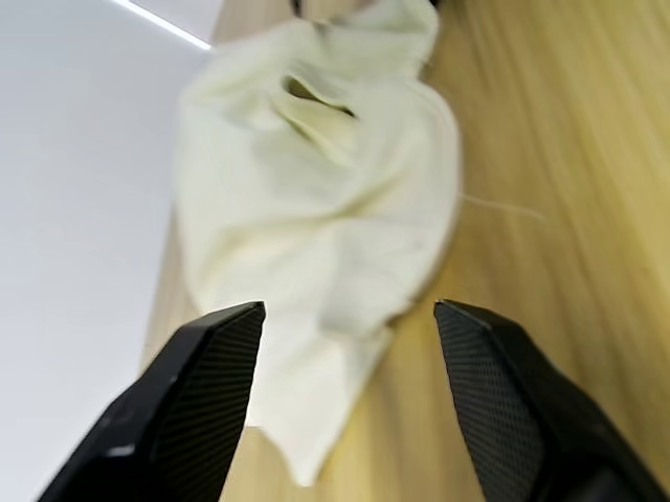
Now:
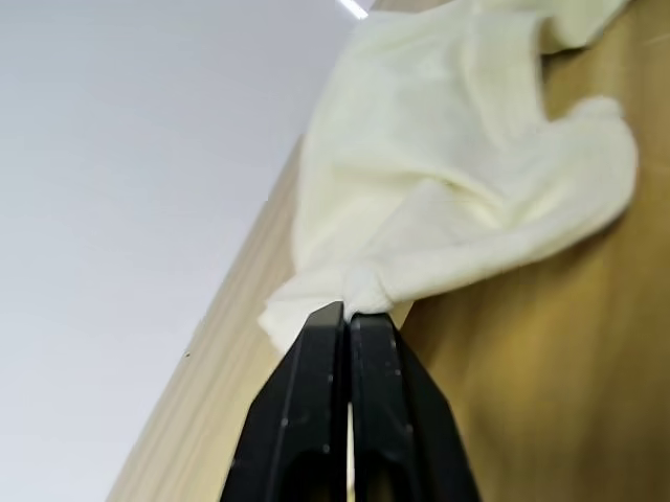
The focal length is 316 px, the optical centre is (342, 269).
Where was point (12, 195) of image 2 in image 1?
out of view
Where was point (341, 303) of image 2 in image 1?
moved
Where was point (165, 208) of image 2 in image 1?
[43, 306]
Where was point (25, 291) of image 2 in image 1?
out of view
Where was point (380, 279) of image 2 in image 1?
moved
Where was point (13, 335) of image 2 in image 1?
out of view
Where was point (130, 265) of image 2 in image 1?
[21, 382]
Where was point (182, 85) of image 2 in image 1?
[20, 170]
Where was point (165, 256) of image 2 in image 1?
[61, 358]
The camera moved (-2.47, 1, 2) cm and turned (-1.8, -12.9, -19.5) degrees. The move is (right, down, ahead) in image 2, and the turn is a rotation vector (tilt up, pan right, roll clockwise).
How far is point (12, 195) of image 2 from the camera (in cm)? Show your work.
Same point in image 1: out of view, so can't triangulate
Estimated depth ≈ 46.9 cm
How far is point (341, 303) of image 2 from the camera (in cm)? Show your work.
Same point in image 1: it moved, so can't triangulate
Estimated depth ≈ 8.1 cm
